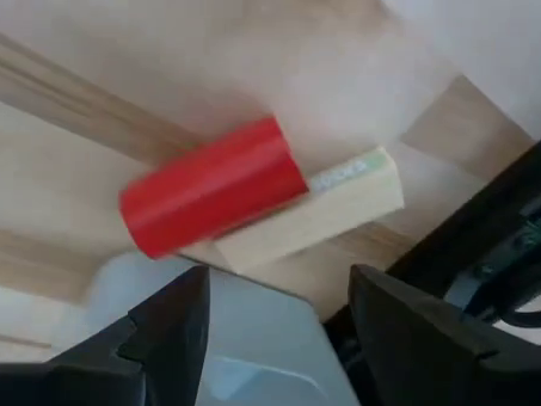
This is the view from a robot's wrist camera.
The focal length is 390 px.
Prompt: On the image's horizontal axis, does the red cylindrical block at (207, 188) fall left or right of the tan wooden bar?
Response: Left.

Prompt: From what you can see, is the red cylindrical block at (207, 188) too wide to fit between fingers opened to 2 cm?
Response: Yes.

